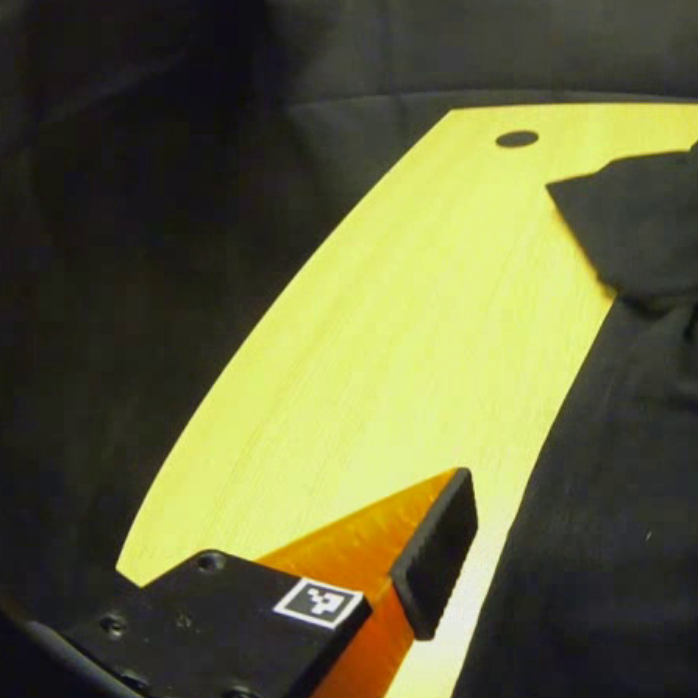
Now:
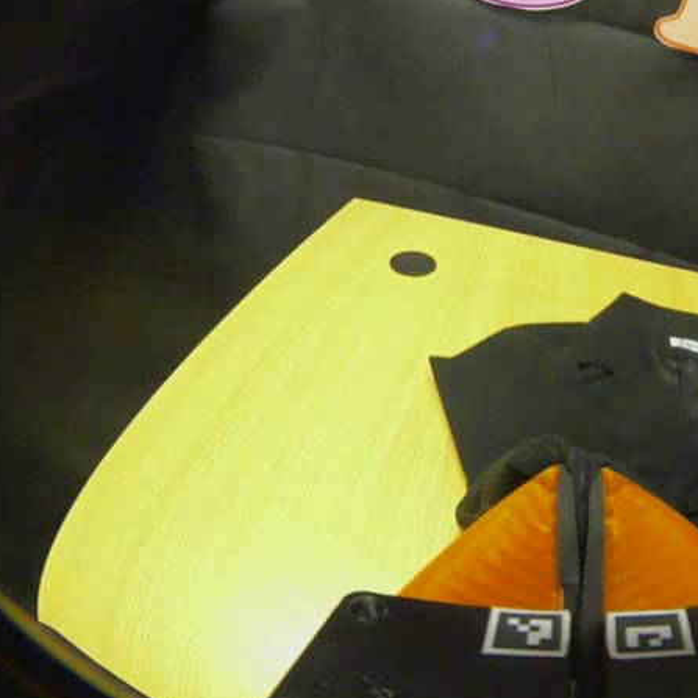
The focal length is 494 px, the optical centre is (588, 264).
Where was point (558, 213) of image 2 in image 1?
[646, 92]
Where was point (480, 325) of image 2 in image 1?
[590, 164]
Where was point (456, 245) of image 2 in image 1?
[555, 119]
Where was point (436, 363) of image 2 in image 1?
[553, 188]
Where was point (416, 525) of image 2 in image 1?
[556, 315]
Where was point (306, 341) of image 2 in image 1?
[433, 204]
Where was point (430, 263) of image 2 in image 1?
[533, 135]
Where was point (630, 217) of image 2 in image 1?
out of view
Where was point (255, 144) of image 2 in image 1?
[344, 98]
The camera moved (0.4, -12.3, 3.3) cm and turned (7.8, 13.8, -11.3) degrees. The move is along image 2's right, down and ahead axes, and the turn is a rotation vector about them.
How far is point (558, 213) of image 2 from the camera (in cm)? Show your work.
Same point in image 1: (646, 92)
Lens distortion: too large to triangulate
Depth ~ 82.0 cm
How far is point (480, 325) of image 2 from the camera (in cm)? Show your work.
Same point in image 1: (590, 164)
Lens distortion: too large to triangulate
Depth ~ 48.3 cm
